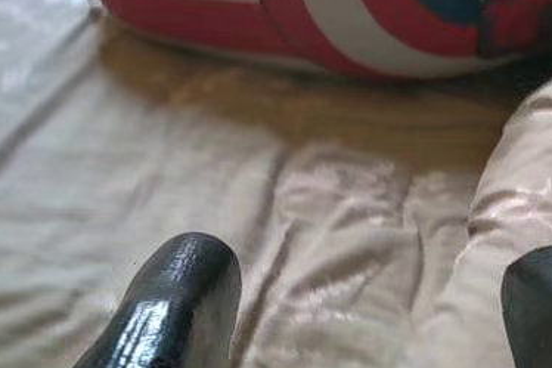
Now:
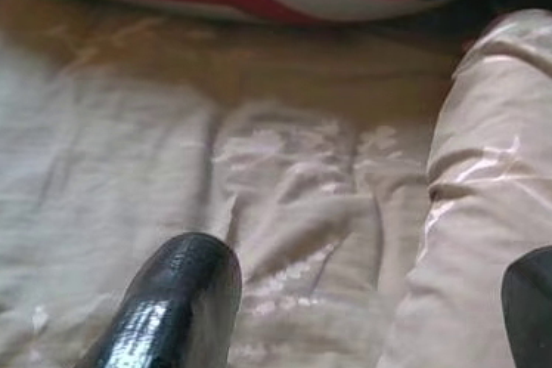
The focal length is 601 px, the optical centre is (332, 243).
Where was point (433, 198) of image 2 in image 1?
[471, 235]
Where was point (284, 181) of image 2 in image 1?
[336, 212]
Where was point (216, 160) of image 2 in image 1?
[277, 190]
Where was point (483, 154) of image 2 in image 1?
[516, 194]
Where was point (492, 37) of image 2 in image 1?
[542, 94]
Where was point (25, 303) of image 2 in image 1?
[101, 292]
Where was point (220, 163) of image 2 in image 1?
[281, 193]
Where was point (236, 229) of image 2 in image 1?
[288, 250]
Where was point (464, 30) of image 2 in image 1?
[524, 88]
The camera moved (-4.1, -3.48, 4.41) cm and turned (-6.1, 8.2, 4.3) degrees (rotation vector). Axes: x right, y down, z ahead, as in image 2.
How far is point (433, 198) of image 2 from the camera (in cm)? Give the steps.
Same point in image 1: (471, 235)
Lens distortion: small
Without the rotation = (471, 235) rotated by (6.1, -8.2, -4.3) degrees = (380, 164)
Parallax in x = 380 - 433 = -53 px
Pixels from centre = 380 - 332 = 48 px
Depth = (focal length × move right - pixels from centre × move ahead) / parallax = (601 × (-4.1) - 48 × 4.41) / (-53) = (-2464.1 - 211.68) / (-53) = -2675.78 / (-53) = 50.5 cm
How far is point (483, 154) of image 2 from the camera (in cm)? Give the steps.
Same point in image 1: (516, 194)
Lens distortion: small
Without the rotation = (516, 194) rotated by (6.1, -8.2, -4.3) degrees = (421, 121)
Parallax in x = 421 - 483 = -62 px
Pixels from centre = 421 - 332 = 89 px
Depth = (focal length × move right - pixels from centre × move ahead) / parallax = (601 × (-4.1) - 89 × 4.41) / (-62) = (-2464.1 - 392.49) / (-62) = -2856.59 / (-62) = 46.1 cm
